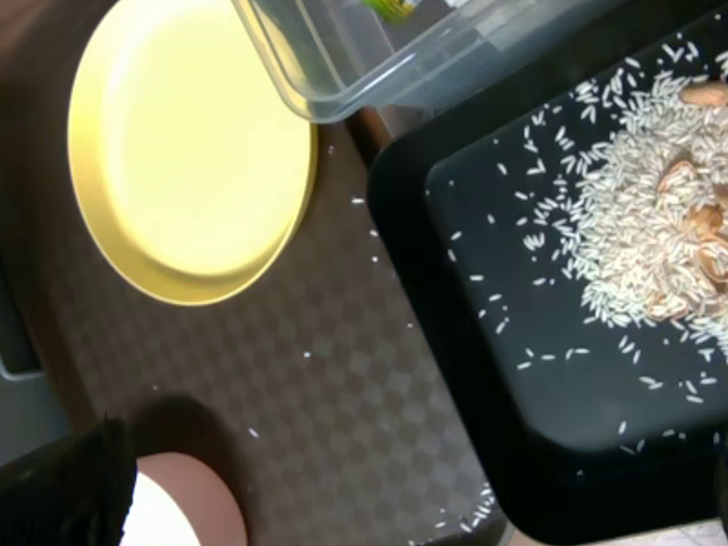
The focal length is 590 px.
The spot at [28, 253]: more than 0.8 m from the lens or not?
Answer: no
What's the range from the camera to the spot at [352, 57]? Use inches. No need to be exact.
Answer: approximately 12 in
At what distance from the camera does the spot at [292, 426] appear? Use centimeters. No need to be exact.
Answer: approximately 35 cm
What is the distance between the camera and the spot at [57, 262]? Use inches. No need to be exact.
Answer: approximately 17 in
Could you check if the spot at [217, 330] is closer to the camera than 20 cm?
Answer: no
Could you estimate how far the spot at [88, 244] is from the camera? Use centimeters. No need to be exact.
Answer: approximately 42 cm
